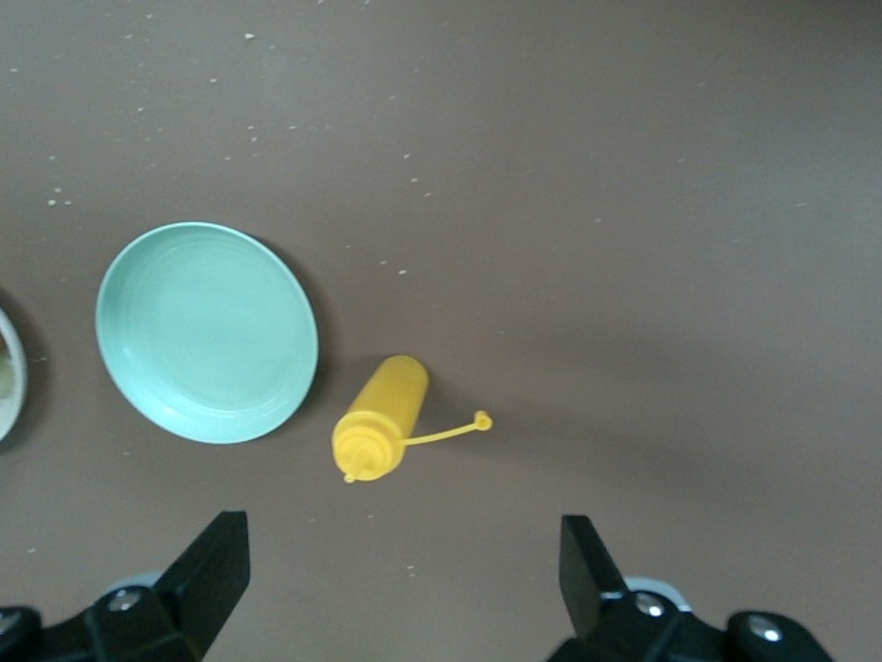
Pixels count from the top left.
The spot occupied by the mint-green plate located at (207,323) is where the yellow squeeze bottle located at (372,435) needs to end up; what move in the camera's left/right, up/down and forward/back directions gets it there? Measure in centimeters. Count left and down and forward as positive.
(+16.9, -7.4, +14.1)
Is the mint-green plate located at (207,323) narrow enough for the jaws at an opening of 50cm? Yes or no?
Yes
